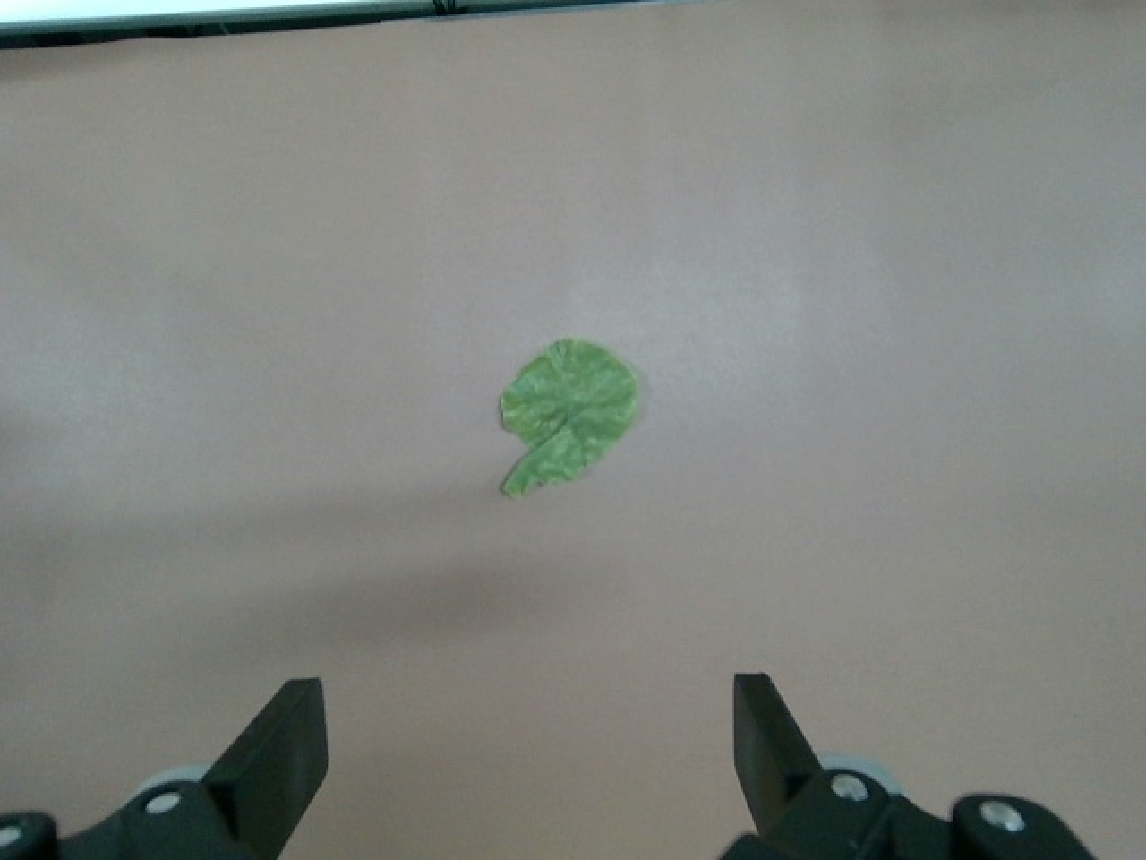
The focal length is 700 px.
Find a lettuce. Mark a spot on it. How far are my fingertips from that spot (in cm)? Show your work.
Where the fingertips would meet: at (531, 685), depth ≈ 16.4 cm
Lettuce: at (570, 411), depth ≈ 60.3 cm
Forward = object depth − fingertip depth = 60.3 − 16.4 = 43.9 cm
Right of the fingertips ≈ 0.5 cm
Down from the fingertips ≈ -7.9 cm
Total distance = √(forward² + right² + down²) = √(43.9² + 0.5² + (-7.9)²) = 44.6 cm
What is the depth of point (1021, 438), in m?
0.619
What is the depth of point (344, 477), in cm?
59.9
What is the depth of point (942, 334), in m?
0.613
